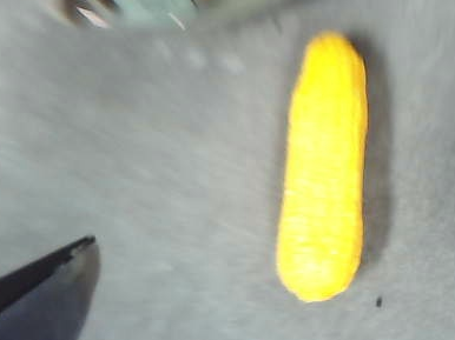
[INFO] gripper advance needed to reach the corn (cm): 13
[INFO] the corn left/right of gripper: right
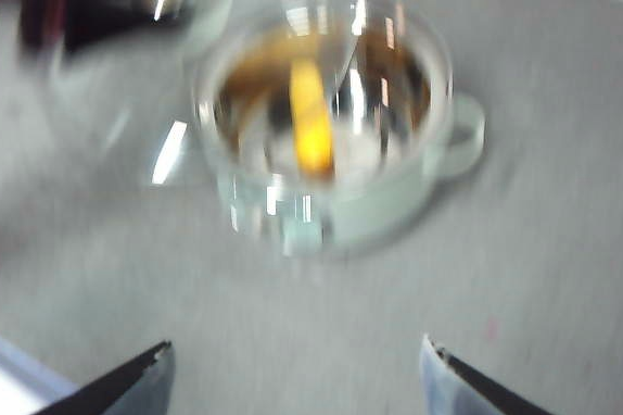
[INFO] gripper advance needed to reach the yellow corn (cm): 40
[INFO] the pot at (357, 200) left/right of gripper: right
